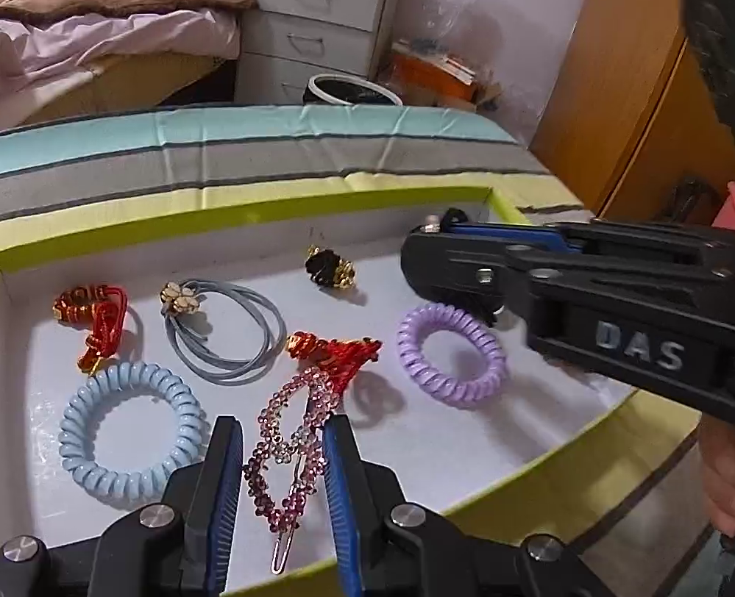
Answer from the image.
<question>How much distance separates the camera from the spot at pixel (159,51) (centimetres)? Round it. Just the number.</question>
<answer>81</answer>
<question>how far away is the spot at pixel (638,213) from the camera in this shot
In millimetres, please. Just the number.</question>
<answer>883</answer>
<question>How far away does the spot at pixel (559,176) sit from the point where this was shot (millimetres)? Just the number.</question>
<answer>1213</answer>
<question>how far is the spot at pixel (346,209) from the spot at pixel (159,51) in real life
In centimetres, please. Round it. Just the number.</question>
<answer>89</answer>
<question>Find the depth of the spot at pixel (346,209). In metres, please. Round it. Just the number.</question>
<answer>0.23</answer>
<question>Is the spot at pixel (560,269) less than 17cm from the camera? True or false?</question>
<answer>true</answer>
